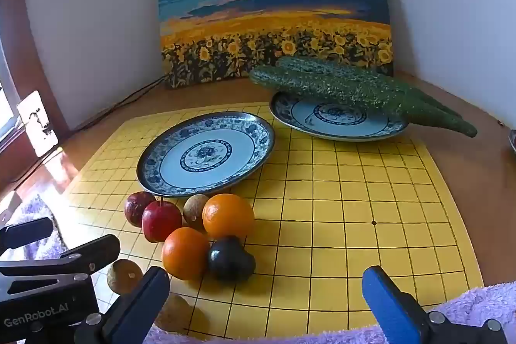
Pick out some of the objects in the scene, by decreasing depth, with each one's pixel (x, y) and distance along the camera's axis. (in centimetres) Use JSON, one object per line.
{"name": "green cucumber", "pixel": [306, 64], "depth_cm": 29.0}
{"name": "blue white plate", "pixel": [336, 122], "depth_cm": 25.8}
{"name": "blue white plate", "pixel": [213, 152], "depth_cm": 24.2}
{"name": "green cucumber", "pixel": [400, 105], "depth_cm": 20.7}
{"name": "yellow go board", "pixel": [326, 212], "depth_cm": 17.7}
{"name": "brown kiwi", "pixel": [192, 208], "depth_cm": 16.7}
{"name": "red apple", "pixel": [135, 205], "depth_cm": 16.6}
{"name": "red apple", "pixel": [160, 218], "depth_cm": 15.3}
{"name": "orange fruit", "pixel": [224, 215], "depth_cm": 14.8}
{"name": "orange fruit", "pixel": [184, 252], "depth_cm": 13.4}
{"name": "brown kiwi", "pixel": [174, 316], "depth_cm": 11.5}

